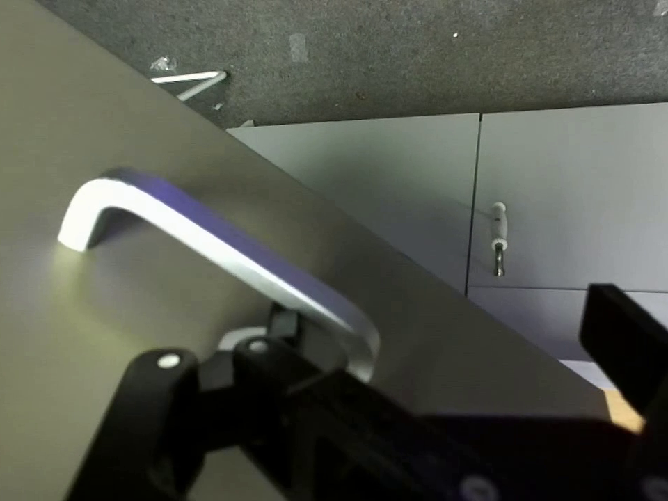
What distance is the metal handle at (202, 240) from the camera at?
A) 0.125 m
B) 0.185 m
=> A) 0.125 m
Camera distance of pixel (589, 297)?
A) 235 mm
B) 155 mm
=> B) 155 mm
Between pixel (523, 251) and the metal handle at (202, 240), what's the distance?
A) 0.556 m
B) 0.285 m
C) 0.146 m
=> A) 0.556 m
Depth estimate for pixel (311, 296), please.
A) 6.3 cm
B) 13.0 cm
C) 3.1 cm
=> B) 13.0 cm
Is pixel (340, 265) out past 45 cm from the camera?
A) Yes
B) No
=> B) No
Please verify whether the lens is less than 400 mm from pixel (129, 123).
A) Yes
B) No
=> A) Yes
